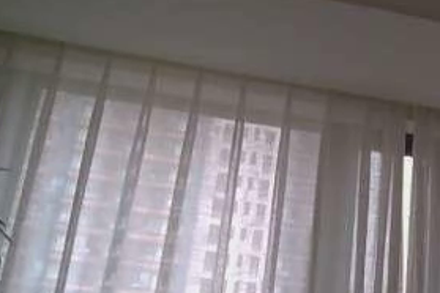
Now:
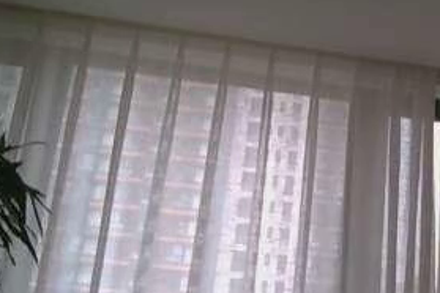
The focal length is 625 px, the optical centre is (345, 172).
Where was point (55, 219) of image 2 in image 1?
[17, 242]
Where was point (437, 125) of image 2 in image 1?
[407, 159]
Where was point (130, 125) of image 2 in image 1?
[98, 149]
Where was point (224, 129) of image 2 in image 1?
[195, 156]
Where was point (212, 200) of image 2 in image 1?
[180, 227]
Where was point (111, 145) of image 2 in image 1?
[78, 168]
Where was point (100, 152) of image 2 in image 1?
[67, 174]
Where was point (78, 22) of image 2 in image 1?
[49, 46]
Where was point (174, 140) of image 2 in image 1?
[143, 166]
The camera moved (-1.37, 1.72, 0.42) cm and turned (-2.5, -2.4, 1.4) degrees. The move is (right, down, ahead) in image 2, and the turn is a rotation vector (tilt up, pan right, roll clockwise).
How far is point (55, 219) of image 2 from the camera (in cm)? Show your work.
Match in image 1: (17, 242)
Lens distortion: small
Without the rotation = (17, 242) rotated by (2.5, 2.4, -1.4) degrees = (52, 221)
Shift in x = 52 − 55 = -3 px, too small to triangulate
Estimated depth ≈ 228.3 cm
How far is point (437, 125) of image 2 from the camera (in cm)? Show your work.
Match in image 1: (407, 159)
Lens distortion: small
Without the rotation = (407, 159) rotated by (2.5, 2.4, -1.4) degrees = (433, 130)
Shift in y = 130 − 125 = 5 px, too small to triangulate
Estimated depth ≈ 272.7 cm
